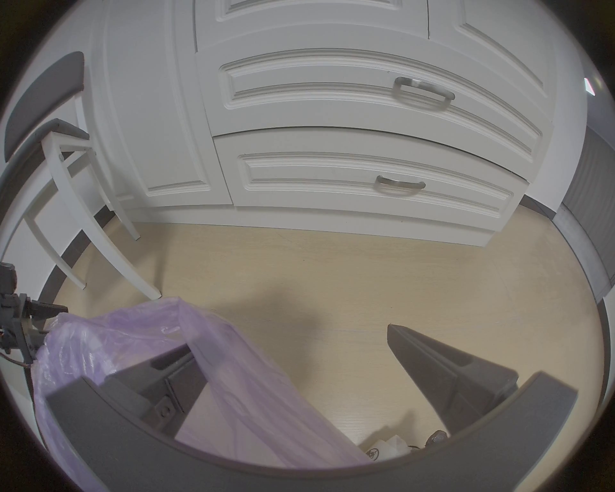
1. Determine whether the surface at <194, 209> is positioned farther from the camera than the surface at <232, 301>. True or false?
True.
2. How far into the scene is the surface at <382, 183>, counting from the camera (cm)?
Roughly 30.7 cm.
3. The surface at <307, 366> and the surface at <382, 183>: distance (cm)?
Roughly 36.7 cm.
